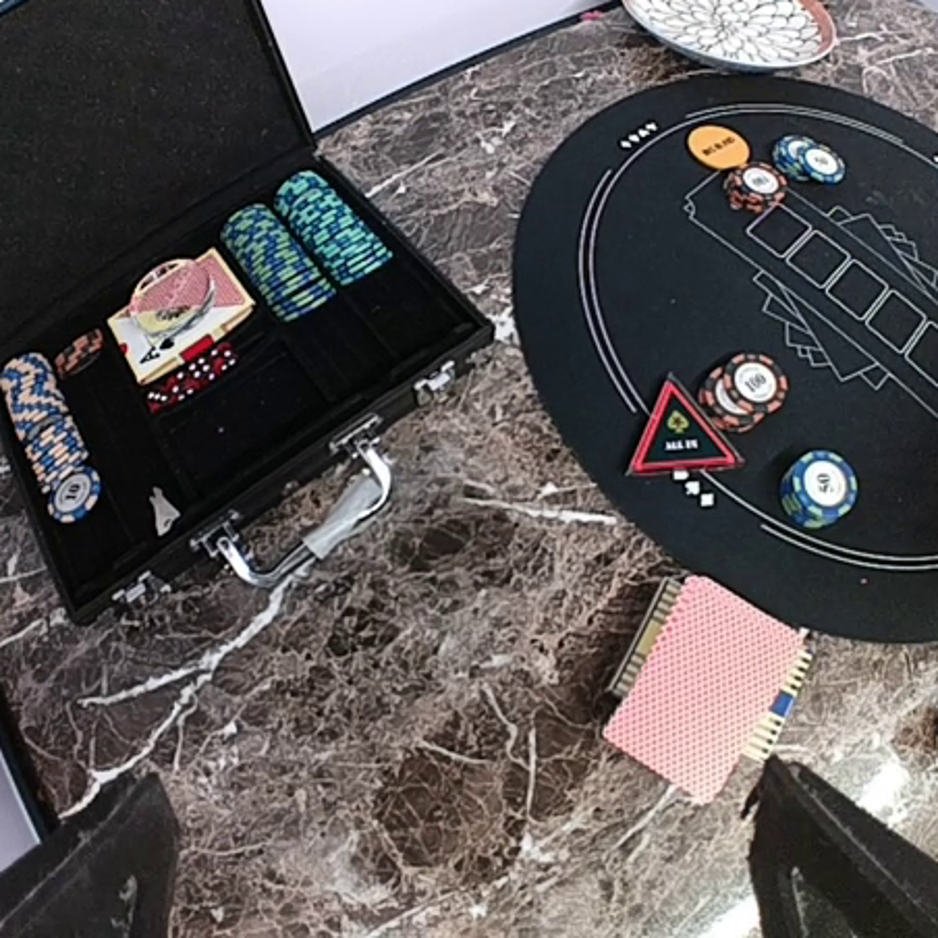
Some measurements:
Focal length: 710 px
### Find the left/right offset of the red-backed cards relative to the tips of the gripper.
4.7 inches to the right

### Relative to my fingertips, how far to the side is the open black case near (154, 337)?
7.6 inches to the left

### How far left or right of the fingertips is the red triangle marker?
5.4 inches to the right

